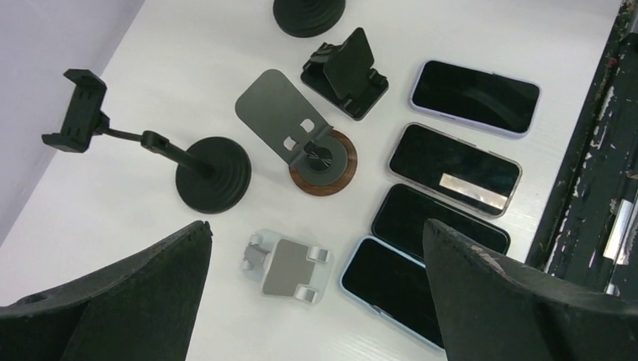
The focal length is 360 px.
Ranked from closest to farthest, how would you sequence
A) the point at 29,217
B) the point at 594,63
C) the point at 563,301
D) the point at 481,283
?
the point at 563,301 < the point at 481,283 < the point at 594,63 < the point at 29,217

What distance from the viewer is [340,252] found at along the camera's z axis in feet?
1.503

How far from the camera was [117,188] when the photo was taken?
0.553 metres

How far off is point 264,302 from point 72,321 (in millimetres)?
419

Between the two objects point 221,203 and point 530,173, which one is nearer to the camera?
point 530,173

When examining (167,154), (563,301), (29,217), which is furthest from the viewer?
(29,217)

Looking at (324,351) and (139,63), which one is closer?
(324,351)

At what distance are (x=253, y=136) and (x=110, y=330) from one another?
46.1 centimetres

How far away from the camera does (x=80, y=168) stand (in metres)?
0.578

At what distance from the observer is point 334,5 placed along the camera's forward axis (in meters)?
0.534

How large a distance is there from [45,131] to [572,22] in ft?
2.594

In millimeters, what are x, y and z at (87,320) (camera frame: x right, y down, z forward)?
(-45, 27, 69)

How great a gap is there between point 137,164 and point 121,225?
9.5 cm

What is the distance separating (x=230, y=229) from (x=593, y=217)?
0.443m

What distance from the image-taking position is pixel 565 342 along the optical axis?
62mm

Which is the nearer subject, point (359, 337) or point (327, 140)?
point (359, 337)

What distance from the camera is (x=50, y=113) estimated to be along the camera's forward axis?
0.579 metres

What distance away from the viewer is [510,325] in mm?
79

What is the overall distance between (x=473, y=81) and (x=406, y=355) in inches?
13.67

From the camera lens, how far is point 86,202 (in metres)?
0.559

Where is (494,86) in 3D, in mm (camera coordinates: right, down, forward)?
(223, -119, 459)

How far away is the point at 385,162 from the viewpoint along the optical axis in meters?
0.473

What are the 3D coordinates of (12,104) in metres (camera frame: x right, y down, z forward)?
(-0.448, -0.111, 0.526)
